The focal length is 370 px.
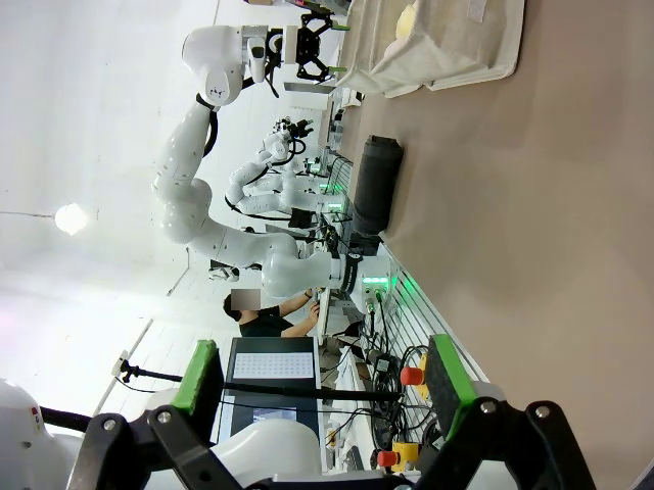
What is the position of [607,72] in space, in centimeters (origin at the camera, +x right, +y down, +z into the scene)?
(22.5, -14.4, 21.1)

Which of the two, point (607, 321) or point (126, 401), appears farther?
point (126, 401)

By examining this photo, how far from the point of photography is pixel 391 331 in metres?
1.060

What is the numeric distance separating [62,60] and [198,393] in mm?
5177

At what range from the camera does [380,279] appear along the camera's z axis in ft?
3.593

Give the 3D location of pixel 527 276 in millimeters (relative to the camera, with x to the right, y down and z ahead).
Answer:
(187, 22, 313)

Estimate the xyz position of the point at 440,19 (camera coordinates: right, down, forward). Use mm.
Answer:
(119, -244, 324)

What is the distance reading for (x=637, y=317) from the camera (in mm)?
181

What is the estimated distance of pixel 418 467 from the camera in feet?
2.107

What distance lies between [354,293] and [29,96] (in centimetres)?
489.8

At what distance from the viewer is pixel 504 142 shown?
374 mm

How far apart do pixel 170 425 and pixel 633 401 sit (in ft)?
0.848

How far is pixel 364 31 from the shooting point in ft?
1.954

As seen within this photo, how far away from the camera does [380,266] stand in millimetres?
1116

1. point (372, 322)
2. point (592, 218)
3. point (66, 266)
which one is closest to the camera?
point (592, 218)

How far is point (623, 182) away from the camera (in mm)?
203

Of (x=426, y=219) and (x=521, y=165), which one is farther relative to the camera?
(x=426, y=219)

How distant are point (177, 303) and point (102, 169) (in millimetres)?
1982

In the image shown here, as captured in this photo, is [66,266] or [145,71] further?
[66,266]

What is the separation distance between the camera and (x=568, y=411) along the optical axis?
0.225 m

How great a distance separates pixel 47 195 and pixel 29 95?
138.1 cm

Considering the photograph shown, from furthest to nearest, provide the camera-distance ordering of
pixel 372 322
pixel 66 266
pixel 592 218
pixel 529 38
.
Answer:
pixel 66 266, pixel 372 322, pixel 529 38, pixel 592 218

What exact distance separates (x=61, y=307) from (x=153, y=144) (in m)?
2.293
